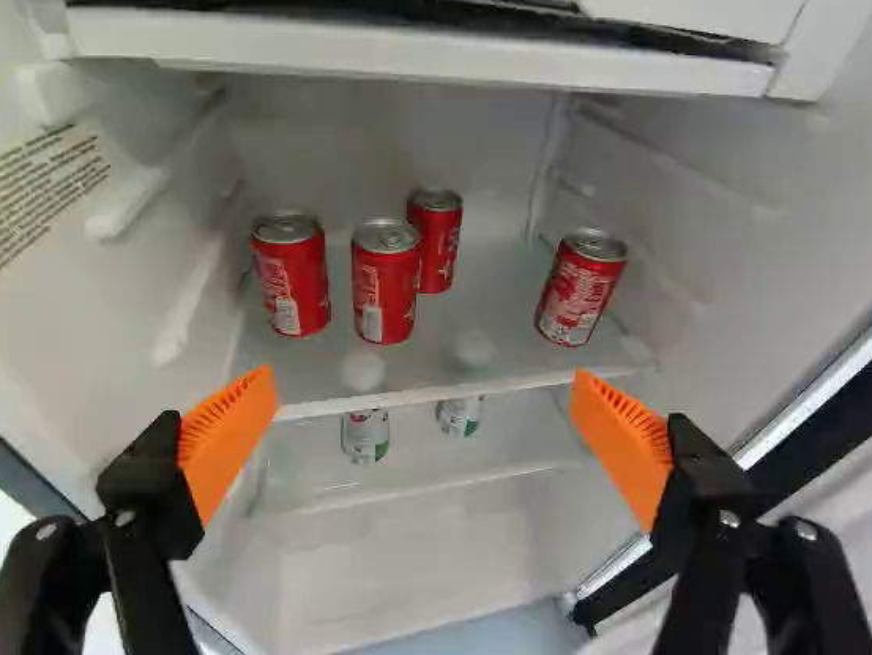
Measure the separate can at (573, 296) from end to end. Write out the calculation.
True span ≈ 11.2 cm
Edge pixels: (554, 343), (601, 232)
Span in pixels = √((601 − 554)² + (343 − 232)²) = 121 px
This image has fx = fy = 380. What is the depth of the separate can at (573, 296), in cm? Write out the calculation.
Depth = focal length × true span ÷ span in pixels = 380 × 11.2 ÷ 121 = 35.2 cm
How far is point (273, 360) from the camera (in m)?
0.33
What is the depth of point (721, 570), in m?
0.09
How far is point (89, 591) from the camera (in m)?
0.10
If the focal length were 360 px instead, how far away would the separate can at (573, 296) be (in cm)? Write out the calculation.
Depth = focal length × true span ÷ span in pixels = 360 × 11.2 ÷ 121 = 33.3 cm
